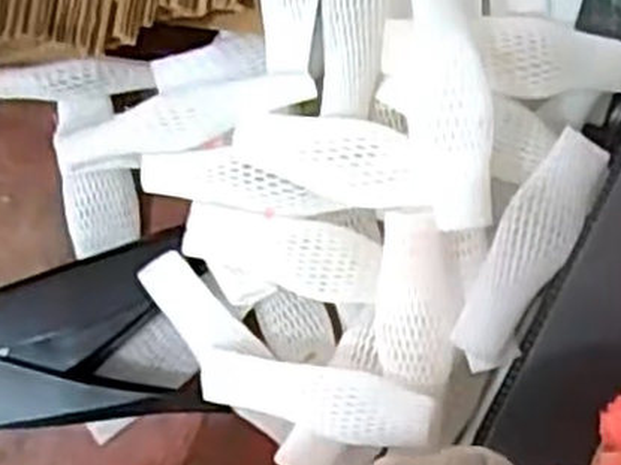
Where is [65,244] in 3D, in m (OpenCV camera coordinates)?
(-0.098, 0.005, 0.424)

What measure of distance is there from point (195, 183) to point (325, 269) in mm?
56

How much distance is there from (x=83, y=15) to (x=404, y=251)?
140 mm

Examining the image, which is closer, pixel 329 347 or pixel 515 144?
pixel 515 144

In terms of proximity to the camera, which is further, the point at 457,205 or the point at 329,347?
the point at 329,347

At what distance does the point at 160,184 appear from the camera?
379 mm

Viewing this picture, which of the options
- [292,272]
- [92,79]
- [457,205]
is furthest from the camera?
[92,79]

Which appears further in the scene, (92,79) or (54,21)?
(92,79)

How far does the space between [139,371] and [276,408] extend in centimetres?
6.5

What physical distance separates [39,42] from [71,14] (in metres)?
0.01

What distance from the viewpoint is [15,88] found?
41.2 cm

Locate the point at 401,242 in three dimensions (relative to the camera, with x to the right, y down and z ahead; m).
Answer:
(0.032, 0.004, 0.346)

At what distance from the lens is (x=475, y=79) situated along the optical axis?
33.4 centimetres

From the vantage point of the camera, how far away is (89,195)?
0.41m

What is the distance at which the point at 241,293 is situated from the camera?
0.39 meters

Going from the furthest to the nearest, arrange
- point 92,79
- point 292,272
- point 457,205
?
point 92,79 > point 292,272 > point 457,205

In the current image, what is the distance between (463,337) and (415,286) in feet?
0.08

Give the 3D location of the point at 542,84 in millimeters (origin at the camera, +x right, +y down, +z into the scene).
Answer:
(83, -53, 353)

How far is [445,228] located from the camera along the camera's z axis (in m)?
0.34

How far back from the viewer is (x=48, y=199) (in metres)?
0.42

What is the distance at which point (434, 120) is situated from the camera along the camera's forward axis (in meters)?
0.34

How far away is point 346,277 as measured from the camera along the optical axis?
1.216 ft
